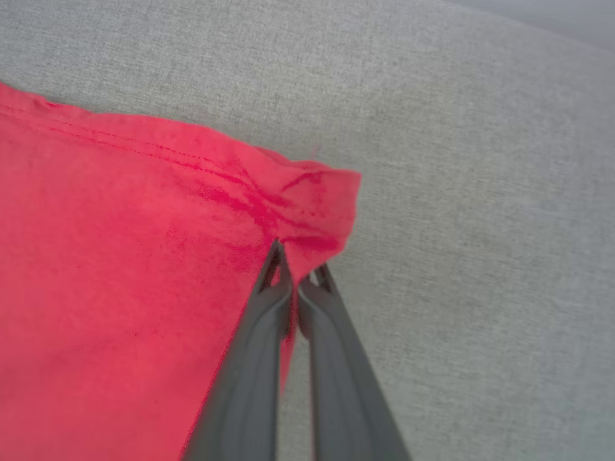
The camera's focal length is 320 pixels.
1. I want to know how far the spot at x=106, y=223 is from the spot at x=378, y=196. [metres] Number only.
0.151
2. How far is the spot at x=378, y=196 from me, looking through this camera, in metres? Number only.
0.176
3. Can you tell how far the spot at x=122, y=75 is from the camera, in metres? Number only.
0.171
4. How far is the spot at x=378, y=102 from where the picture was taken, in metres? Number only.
0.180
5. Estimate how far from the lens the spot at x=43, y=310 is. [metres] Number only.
0.162
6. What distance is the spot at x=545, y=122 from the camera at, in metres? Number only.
0.187
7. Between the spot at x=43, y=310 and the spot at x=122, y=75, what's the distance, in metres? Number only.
0.140
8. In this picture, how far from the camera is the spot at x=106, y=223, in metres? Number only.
0.167
